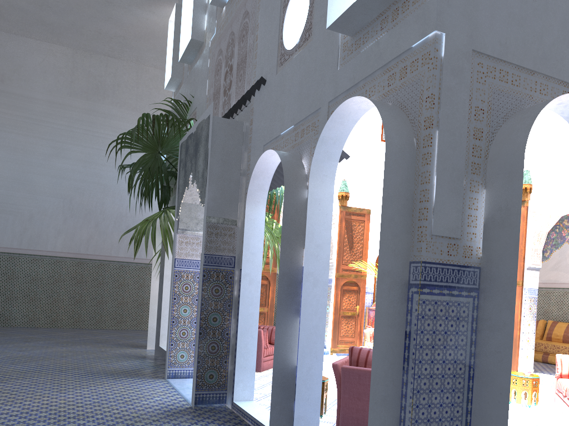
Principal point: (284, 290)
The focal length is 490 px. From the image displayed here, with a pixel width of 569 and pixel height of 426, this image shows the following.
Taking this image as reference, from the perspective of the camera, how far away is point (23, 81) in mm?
8691

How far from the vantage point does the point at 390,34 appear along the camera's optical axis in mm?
2139

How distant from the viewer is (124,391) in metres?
4.21

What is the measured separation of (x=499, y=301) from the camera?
190cm

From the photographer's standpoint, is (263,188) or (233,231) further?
(233,231)

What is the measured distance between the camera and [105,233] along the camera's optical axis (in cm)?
931

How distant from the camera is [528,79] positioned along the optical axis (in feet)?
6.83

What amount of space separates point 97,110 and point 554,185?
25.9ft

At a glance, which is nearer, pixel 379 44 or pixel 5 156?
pixel 379 44

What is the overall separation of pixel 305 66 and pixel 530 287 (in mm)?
5344

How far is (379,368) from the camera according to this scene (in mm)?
1891

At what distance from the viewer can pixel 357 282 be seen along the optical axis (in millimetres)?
8260

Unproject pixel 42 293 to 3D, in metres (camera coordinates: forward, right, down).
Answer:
(8.90, -4.42, 0.06)

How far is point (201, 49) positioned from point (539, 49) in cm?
434

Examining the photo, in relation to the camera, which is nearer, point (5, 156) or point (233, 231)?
point (233, 231)

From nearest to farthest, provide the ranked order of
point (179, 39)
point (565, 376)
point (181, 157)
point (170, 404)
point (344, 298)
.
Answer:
point (170, 404)
point (181, 157)
point (565, 376)
point (179, 39)
point (344, 298)

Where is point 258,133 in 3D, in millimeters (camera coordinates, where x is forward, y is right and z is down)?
(3609, -192, -1157)

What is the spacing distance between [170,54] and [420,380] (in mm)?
6537

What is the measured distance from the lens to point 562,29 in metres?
2.15

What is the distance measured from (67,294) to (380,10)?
27.3 feet

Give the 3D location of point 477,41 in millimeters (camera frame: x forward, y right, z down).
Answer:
(1952, 774, -996)

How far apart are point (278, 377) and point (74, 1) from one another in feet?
24.7

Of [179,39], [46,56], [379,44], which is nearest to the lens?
[379,44]
